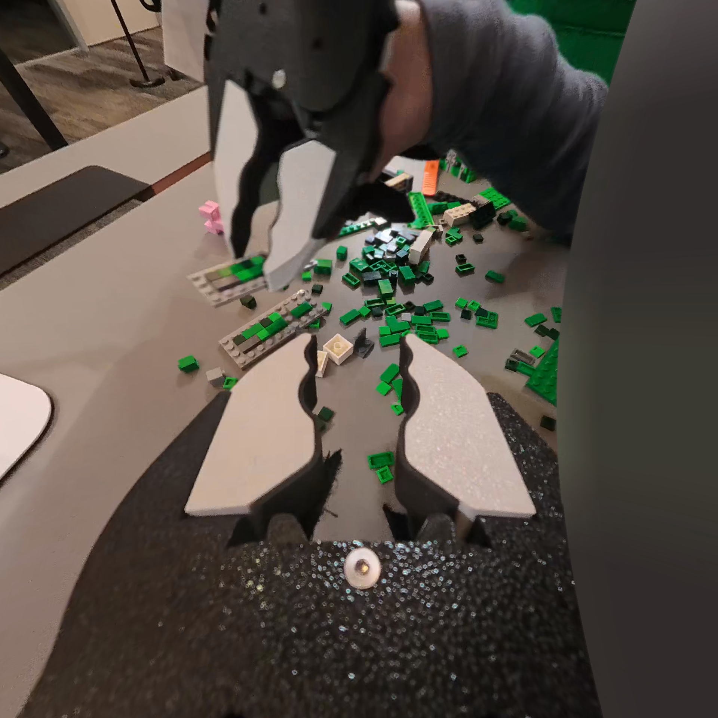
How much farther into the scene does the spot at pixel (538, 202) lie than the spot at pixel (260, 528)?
7.1 inches

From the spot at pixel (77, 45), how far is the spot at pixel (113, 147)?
156.4 inches

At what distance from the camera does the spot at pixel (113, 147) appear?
15.1 inches

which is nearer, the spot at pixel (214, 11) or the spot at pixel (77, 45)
The spot at pixel (214, 11)

